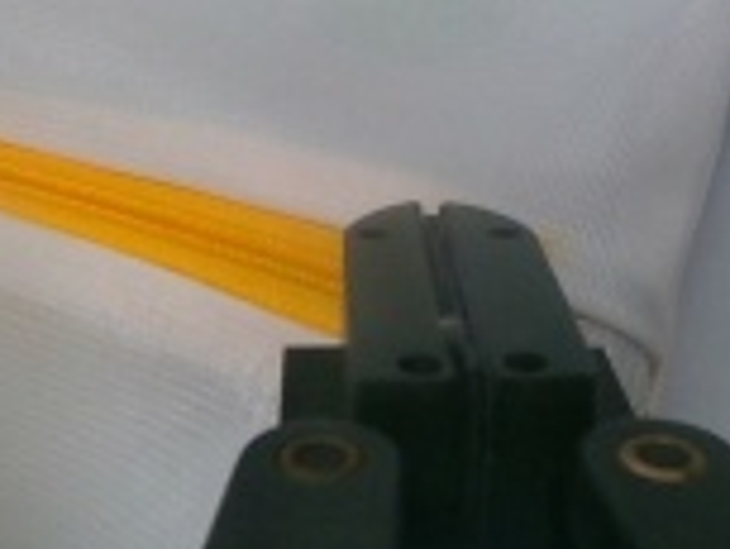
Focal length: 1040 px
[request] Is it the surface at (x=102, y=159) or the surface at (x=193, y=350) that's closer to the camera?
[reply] surface at (x=193, y=350)
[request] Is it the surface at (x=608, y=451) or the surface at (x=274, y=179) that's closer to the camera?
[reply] surface at (x=608, y=451)
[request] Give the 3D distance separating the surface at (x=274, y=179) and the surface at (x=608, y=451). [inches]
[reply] 3.8
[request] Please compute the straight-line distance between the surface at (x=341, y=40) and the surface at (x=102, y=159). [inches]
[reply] 1.8
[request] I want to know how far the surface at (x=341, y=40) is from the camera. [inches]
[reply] 6.6
